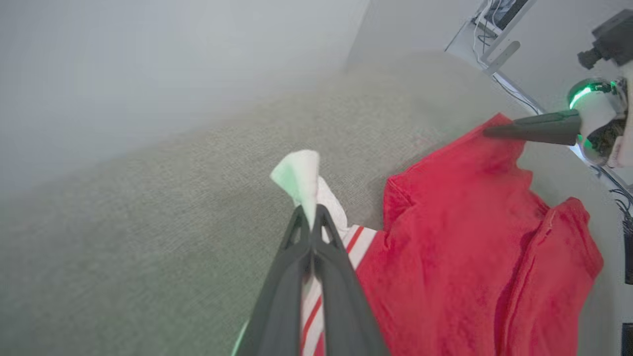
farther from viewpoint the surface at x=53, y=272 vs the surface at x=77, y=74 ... the surface at x=77, y=74
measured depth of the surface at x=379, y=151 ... 30.1 cm
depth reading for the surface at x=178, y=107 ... 36.3 cm
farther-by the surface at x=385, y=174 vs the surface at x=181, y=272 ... 11.2 cm
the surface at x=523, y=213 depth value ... 28.3 cm
